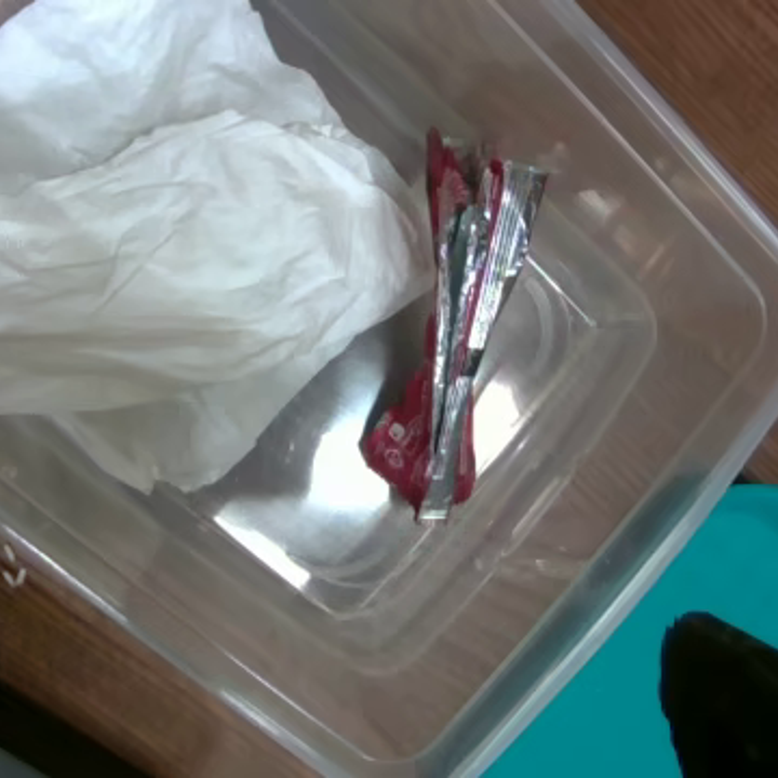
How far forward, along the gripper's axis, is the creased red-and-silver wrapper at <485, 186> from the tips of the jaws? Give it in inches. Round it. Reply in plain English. Projected onto the approach axis, the distance from the fingertips to the creased red-and-silver wrapper at <485, 186> comes to 5 inches.
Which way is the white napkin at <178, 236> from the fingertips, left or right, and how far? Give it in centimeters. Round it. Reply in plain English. Taken left-right from the claw, the white napkin at <178, 236> is located 5 centimeters to the left.
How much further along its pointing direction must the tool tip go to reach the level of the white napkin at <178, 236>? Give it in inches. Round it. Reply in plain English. Only counting the approach direction, the white napkin at <178, 236> is forward of the fingertip plane by 6 inches.
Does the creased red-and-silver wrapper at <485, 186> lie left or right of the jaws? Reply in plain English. Relative to the gripper, the creased red-and-silver wrapper at <485, 186> is on the right.
